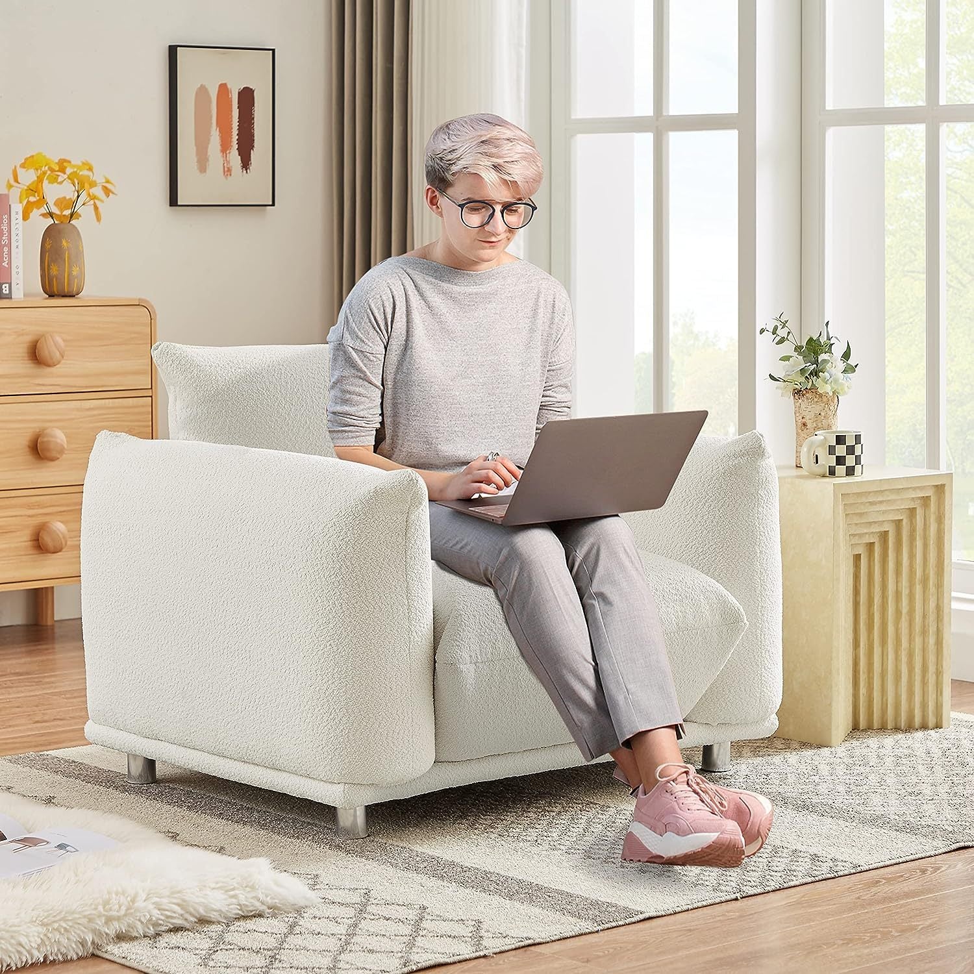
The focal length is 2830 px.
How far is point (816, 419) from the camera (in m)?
5.512
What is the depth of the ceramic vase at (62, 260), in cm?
694.8
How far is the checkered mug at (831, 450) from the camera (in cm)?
532.0
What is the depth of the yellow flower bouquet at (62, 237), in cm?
695.5
